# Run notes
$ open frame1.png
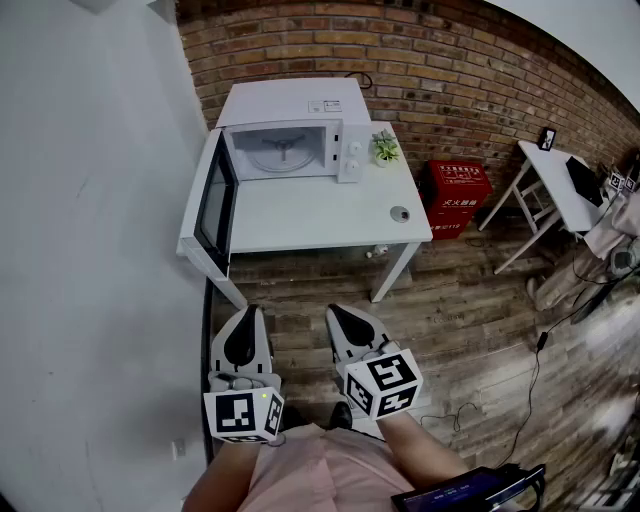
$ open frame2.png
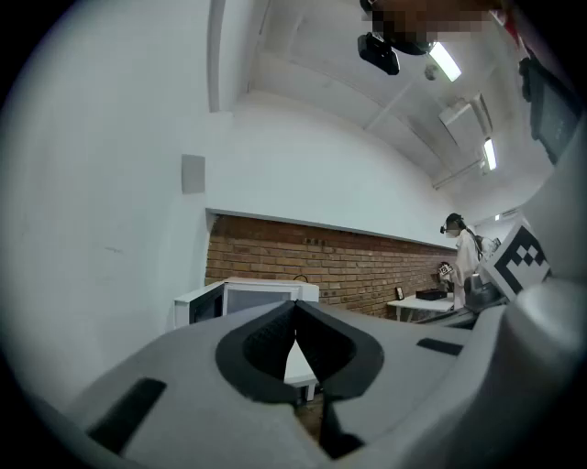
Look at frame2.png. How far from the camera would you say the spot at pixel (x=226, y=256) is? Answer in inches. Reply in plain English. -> The image puts the spot at pixel (x=226, y=256) at a depth of 34.4 inches.
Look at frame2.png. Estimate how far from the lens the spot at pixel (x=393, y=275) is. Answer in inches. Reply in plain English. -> The image puts the spot at pixel (x=393, y=275) at a depth of 49.8 inches.
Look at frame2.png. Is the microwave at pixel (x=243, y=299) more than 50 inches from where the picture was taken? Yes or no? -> No.
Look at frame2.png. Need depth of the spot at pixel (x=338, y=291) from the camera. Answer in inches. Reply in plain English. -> From where the picture was taken, the spot at pixel (x=338, y=291) is about 40.9 inches away.
